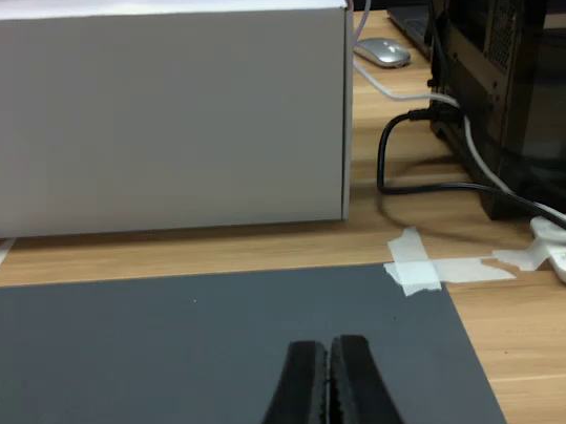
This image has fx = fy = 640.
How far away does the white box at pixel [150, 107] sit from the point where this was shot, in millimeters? Maybe 518 mm.
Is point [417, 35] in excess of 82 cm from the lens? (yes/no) Yes.
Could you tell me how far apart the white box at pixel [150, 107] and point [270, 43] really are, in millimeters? Around 110 mm.
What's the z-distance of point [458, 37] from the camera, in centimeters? Roughly 63.4 cm.
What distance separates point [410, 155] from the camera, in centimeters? Estimated at 69.8 cm.
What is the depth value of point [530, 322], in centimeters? It's roughly 45.6 cm from the lens.
